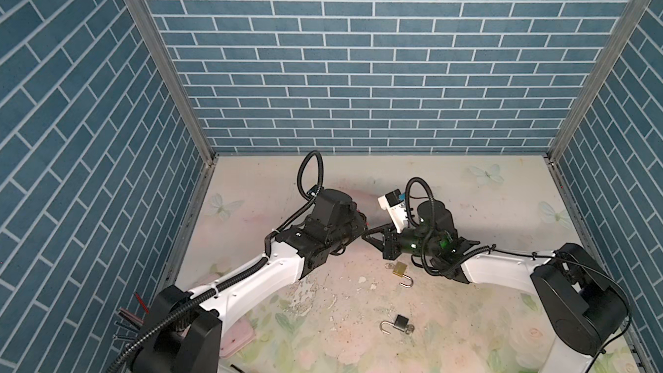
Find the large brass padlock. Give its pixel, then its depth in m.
(399, 269), 0.961 m
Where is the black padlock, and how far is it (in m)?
(402, 323), 0.868 m
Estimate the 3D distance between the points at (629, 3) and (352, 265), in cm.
95.2
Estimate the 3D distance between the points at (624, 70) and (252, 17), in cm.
96.7
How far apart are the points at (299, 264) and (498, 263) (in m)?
0.330
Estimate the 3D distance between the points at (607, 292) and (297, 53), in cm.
87.6
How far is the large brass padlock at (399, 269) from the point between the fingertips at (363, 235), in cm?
16.6
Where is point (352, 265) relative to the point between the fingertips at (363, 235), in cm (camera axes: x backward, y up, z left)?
-10.7, -9.6, 3.2
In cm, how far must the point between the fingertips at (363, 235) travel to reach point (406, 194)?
16.3
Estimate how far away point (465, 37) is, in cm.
95.2
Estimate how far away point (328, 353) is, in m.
0.830
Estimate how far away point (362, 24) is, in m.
0.922
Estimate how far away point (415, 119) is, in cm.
116.2
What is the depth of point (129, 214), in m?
0.857
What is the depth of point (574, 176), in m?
1.177
